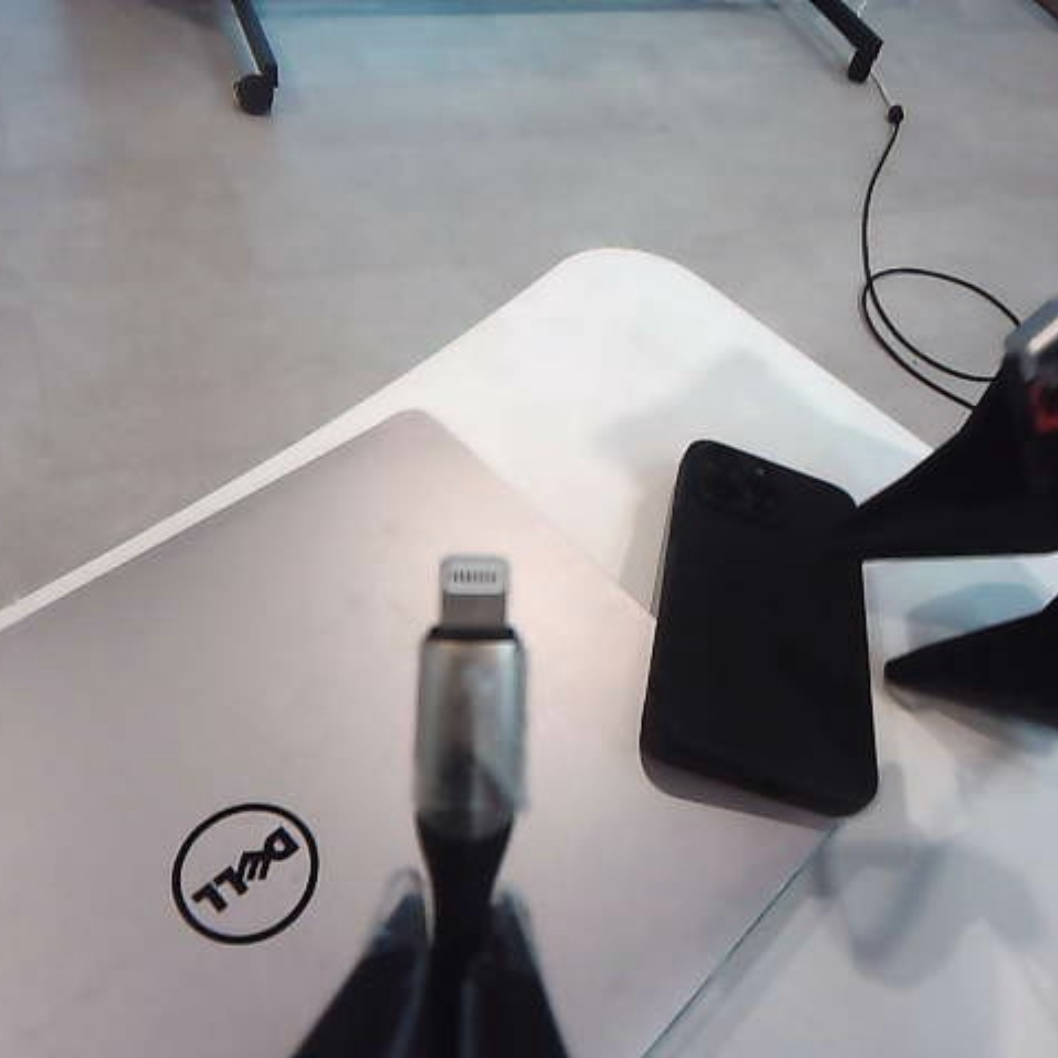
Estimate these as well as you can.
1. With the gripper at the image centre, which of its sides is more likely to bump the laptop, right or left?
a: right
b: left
b
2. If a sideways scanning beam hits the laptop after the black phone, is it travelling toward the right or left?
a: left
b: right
a
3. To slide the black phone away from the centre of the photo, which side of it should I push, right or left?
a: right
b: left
b
